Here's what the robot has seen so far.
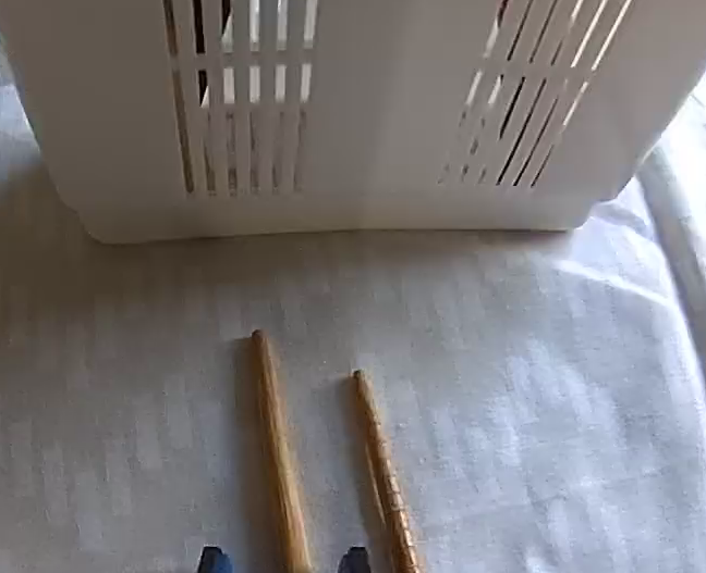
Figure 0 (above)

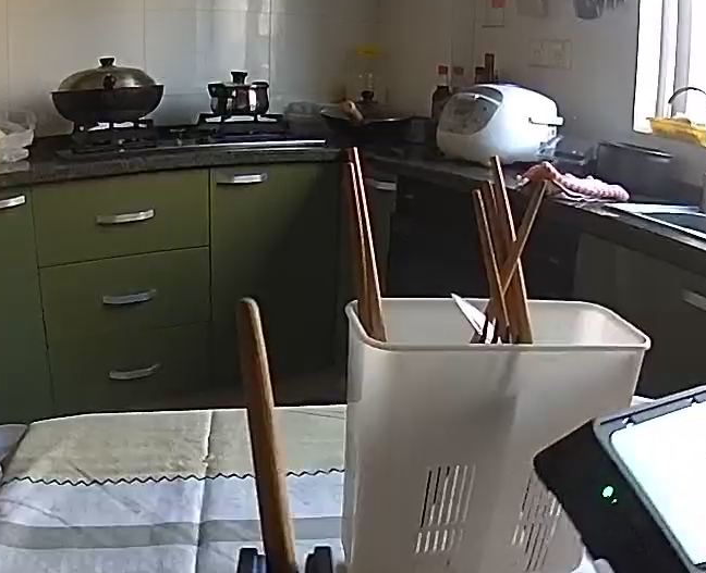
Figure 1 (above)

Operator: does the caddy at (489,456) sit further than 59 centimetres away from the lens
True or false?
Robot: false
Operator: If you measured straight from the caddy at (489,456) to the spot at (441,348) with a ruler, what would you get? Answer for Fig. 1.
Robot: 6 centimetres
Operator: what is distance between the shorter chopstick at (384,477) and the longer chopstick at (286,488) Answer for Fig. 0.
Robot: 2 centimetres
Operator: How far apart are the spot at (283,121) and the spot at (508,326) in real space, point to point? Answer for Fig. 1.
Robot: 190 centimetres
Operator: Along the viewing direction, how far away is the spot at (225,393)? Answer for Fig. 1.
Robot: 200 centimetres
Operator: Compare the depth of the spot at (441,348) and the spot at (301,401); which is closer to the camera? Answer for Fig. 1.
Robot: the spot at (441,348)
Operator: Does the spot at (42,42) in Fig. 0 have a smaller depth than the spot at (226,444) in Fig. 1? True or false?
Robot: true
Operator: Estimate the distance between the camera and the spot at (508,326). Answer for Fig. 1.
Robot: 34 centimetres
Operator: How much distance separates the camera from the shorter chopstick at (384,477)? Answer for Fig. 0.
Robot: 13 centimetres
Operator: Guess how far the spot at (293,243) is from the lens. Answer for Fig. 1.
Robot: 195 centimetres
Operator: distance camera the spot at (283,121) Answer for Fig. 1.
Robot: 213 centimetres
